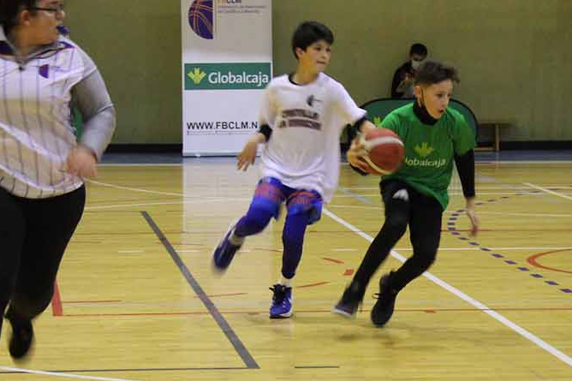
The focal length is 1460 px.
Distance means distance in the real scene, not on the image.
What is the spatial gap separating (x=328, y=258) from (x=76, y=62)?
16.7 feet

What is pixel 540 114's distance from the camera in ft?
68.3

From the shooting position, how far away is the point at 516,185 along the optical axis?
15.7 metres

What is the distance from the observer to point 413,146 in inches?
290

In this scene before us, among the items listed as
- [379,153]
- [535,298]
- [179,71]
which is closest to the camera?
[379,153]

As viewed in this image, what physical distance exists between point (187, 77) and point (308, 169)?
37.5 feet

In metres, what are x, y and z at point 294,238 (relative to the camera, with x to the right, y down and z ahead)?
(0.05, 0.25, 7.72)

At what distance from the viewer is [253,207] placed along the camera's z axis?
7531 mm

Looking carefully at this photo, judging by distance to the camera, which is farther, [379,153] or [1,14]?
[379,153]

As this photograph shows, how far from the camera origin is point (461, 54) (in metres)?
20.6

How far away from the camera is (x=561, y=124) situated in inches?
822

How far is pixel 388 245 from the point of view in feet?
24.6

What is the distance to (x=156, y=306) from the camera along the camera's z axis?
832 centimetres

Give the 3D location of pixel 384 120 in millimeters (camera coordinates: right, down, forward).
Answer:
(501, -356, 7400)

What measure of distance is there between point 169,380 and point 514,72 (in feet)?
49.2

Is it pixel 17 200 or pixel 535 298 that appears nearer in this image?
pixel 17 200

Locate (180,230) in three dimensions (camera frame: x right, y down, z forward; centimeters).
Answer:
(-85, 32, 1186)

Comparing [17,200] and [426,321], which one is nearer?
[17,200]

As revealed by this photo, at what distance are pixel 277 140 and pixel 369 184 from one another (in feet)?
27.7

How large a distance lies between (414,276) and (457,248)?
3308 millimetres

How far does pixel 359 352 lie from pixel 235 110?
12.3 m

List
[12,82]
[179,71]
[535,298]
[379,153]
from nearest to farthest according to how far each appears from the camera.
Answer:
[12,82] → [379,153] → [535,298] → [179,71]

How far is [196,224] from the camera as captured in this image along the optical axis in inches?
482
